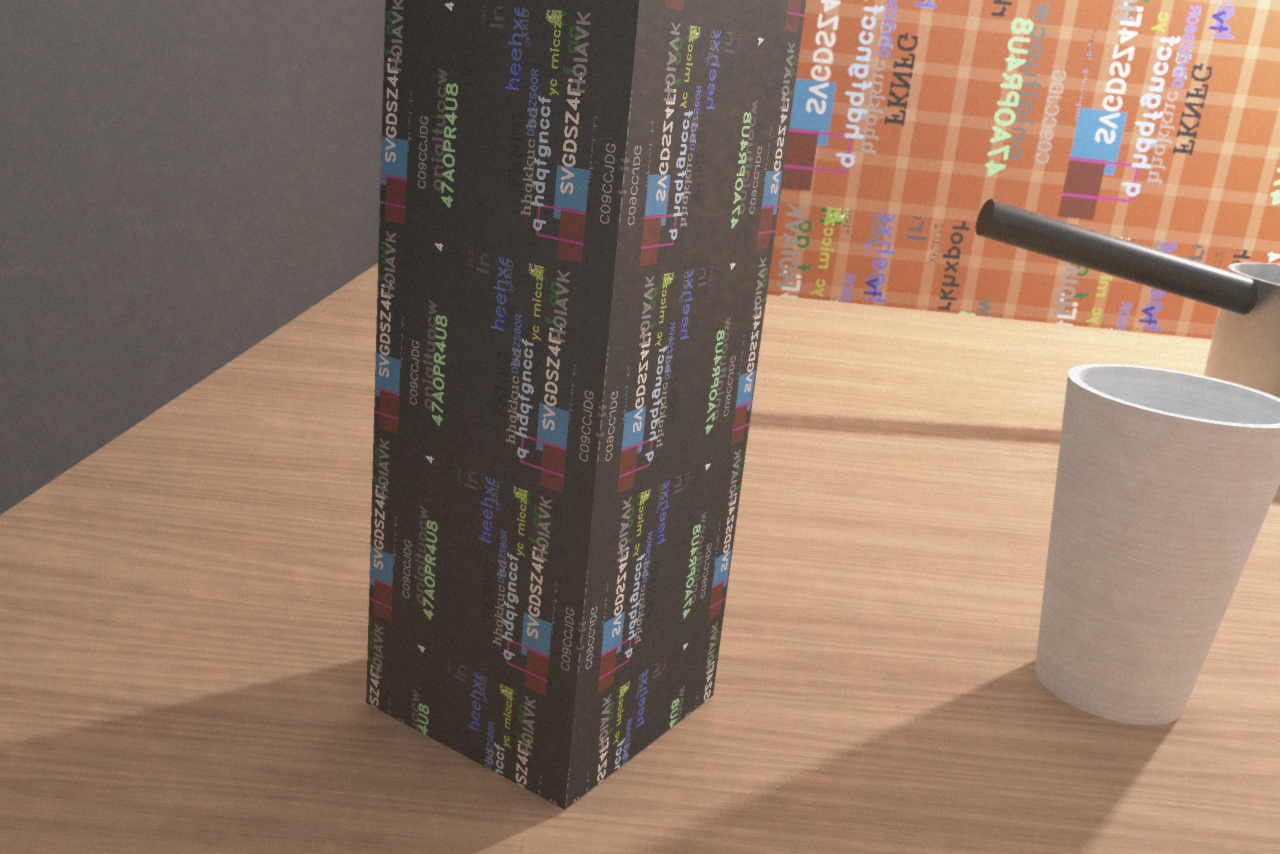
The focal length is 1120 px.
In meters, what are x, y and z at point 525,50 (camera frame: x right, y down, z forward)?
(-0.024, -0.080, 0.237)

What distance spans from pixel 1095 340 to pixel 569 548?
0.784 metres

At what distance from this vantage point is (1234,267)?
2.323ft

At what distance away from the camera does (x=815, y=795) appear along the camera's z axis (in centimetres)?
29.3

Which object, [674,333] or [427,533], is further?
[427,533]

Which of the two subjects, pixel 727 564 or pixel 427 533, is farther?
pixel 727 564

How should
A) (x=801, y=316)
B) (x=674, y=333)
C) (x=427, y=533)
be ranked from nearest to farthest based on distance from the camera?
(x=674, y=333) < (x=427, y=533) < (x=801, y=316)

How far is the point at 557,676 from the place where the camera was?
0.269 m

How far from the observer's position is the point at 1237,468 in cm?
31.0

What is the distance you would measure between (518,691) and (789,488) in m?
0.260

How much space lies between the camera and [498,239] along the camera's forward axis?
0.252m

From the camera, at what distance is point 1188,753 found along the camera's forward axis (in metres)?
0.331

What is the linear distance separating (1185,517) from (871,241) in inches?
26.63

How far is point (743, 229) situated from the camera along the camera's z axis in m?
0.278

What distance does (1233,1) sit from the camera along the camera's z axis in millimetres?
902

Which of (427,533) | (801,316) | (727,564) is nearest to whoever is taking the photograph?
(427,533)

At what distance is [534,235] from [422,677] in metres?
0.125

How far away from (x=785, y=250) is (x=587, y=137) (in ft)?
2.475

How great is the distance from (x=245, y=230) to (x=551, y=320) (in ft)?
1.428

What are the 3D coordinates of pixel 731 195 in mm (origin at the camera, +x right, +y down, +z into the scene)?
(22, -56, 269)

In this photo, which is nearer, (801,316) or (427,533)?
(427,533)

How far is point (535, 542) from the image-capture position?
10.39 inches

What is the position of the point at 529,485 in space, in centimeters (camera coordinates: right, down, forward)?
(-2.6, 1.4, 26.1)
